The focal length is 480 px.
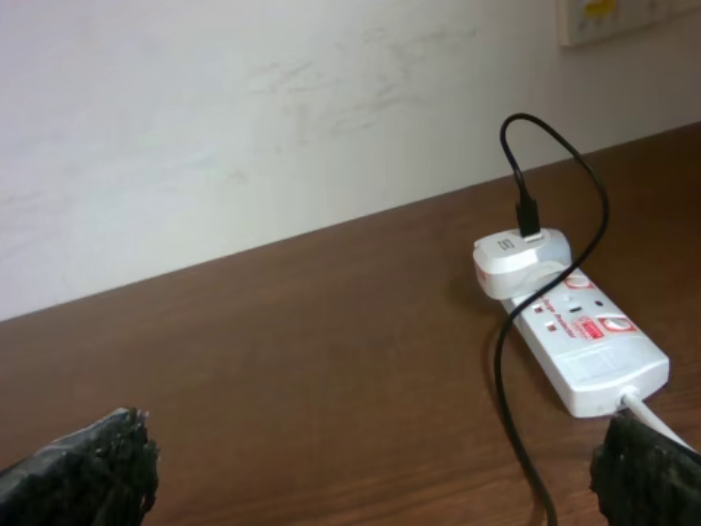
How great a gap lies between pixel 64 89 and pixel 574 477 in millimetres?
601

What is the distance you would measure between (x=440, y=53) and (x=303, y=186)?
22.7 centimetres

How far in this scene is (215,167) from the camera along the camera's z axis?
58.4 cm

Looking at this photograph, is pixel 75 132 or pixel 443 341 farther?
pixel 75 132

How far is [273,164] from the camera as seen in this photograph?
0.587 metres

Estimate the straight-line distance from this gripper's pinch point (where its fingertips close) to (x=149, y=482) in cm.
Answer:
4.8

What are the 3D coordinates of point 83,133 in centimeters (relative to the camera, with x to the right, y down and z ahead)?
(-30.3, -14.7, 55.5)

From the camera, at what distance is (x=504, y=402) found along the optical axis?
0.303 meters

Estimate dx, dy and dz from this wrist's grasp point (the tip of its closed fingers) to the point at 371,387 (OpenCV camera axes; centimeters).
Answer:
(1.1, 5.8, 25.7)

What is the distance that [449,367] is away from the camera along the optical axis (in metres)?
0.348

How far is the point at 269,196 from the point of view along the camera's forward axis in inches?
23.84

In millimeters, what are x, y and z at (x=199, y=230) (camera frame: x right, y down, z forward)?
(-193, -42, 620)

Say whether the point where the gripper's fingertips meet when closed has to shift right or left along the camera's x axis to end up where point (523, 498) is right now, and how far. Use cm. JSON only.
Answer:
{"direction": "right", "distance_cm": 8.8}

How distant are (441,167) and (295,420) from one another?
0.384 meters

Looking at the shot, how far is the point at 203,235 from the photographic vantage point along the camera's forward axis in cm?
62.4

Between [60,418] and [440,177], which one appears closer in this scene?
[60,418]

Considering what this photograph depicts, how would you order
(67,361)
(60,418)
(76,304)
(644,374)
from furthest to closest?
(76,304)
(67,361)
(60,418)
(644,374)

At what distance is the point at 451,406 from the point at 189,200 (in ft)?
1.407

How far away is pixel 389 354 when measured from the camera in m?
0.379

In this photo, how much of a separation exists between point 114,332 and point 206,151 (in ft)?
0.761

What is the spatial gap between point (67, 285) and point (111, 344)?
17.7 centimetres

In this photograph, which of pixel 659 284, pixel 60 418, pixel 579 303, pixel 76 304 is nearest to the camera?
pixel 579 303

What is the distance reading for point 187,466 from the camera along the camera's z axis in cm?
33.7

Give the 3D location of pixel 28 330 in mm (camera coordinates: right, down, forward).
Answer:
(-398, 84, 608)

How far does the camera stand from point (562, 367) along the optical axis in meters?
0.285

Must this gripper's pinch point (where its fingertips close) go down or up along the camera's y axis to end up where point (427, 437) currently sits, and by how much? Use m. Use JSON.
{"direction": "down", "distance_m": 0.077}

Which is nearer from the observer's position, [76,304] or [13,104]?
[13,104]
